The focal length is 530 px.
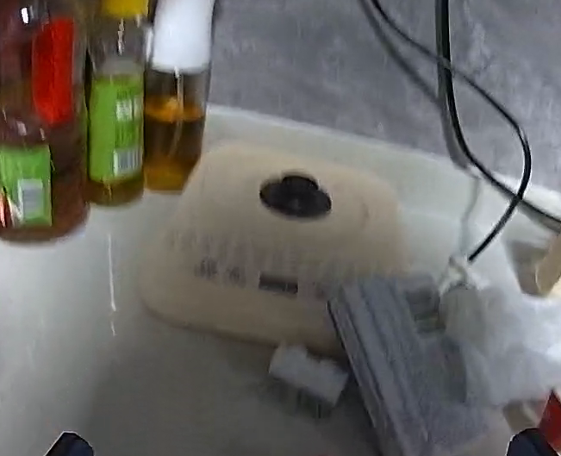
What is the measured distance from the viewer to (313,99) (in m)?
0.47

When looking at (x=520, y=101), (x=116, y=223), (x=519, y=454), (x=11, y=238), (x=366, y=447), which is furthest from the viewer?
(x=520, y=101)

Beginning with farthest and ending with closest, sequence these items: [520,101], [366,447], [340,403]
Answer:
1. [520,101]
2. [340,403]
3. [366,447]

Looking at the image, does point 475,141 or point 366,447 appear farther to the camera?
point 475,141

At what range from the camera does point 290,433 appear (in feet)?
0.87

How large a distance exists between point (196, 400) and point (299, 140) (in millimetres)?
282

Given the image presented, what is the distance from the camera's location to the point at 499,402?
0.839 feet

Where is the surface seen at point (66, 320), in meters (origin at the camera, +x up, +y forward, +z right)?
(-0.054, 0.303, -0.131)

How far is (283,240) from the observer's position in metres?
0.37

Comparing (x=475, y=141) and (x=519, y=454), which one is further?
(x=475, y=141)

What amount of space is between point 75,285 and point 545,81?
0.43 meters

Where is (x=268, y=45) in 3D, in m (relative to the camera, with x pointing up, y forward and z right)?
(0.162, 0.452, -0.011)

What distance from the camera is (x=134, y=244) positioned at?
1.241 ft

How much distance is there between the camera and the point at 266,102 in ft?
1.57

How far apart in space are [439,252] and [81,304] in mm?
290

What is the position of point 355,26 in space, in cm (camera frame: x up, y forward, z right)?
(17.5, 43.3, 6.3)

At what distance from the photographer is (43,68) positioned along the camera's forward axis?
0.30 meters

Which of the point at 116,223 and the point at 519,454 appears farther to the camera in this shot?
the point at 116,223

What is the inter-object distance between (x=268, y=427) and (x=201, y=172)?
22.7 centimetres

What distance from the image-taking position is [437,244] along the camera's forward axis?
45.0 cm

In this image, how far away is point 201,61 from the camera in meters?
0.40

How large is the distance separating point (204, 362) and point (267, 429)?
0.06m

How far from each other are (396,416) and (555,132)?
348mm
